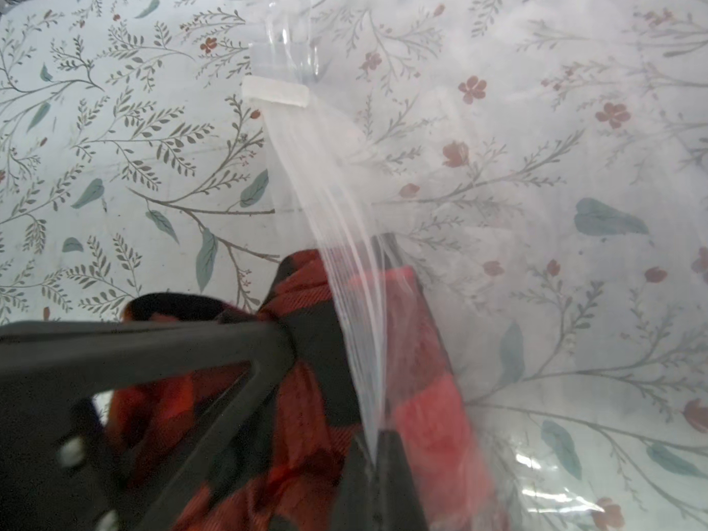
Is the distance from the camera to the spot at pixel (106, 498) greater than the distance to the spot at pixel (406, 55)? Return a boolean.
False
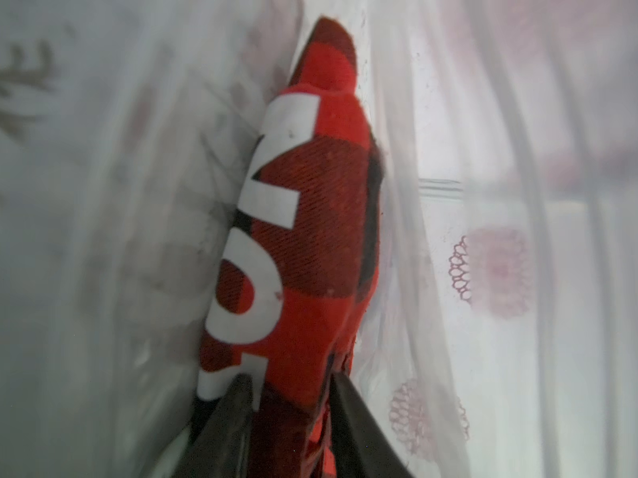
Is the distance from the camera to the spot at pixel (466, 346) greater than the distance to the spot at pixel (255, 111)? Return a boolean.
True
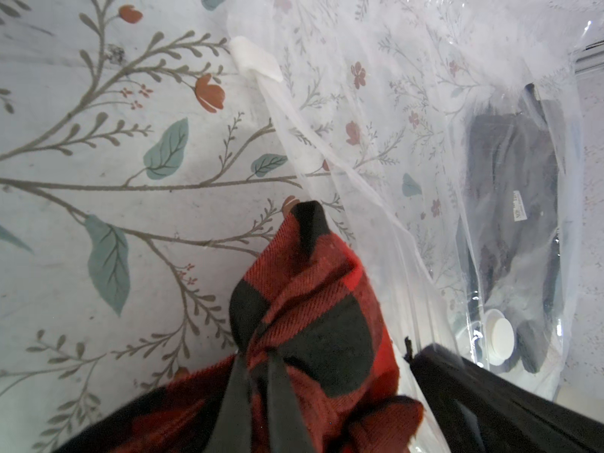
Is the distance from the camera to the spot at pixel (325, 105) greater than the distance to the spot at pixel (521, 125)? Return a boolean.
False
